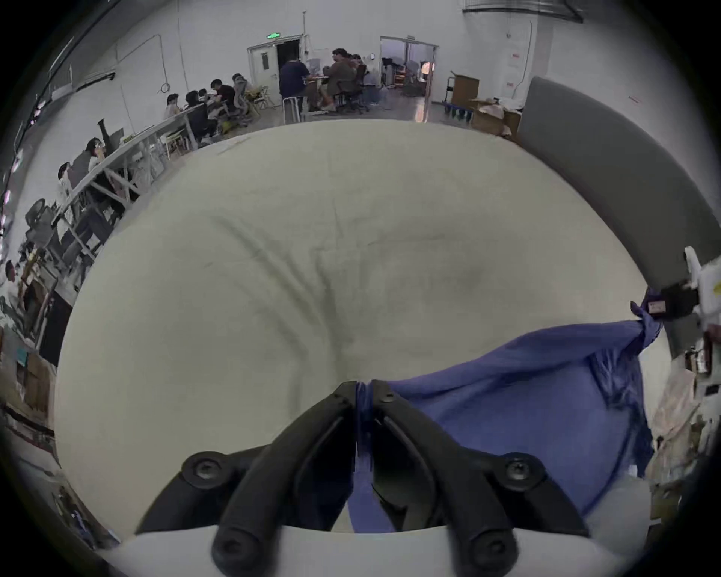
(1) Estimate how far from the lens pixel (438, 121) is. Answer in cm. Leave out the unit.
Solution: 314.9
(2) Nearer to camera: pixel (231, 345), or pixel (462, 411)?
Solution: pixel (462, 411)
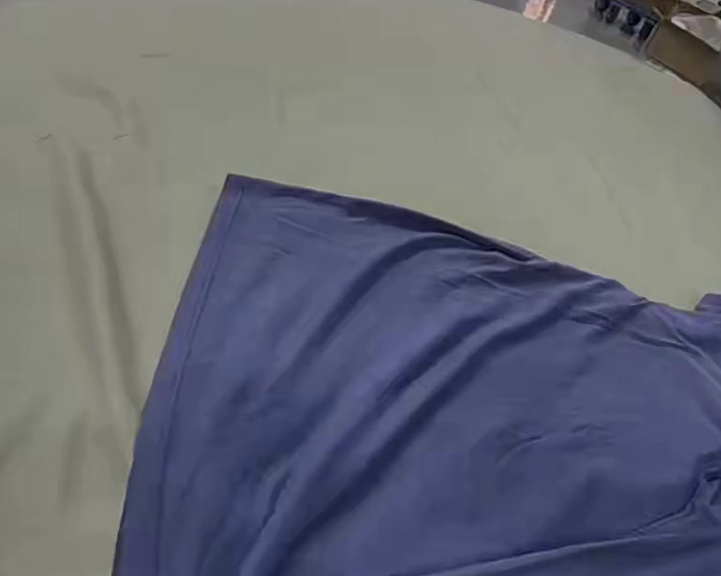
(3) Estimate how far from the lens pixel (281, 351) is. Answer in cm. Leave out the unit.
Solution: 32.2
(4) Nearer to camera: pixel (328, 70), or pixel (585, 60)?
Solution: pixel (328, 70)
